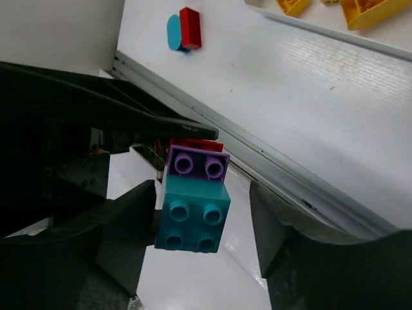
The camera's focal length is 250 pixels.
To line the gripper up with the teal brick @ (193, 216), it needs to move 0.2 cm left.
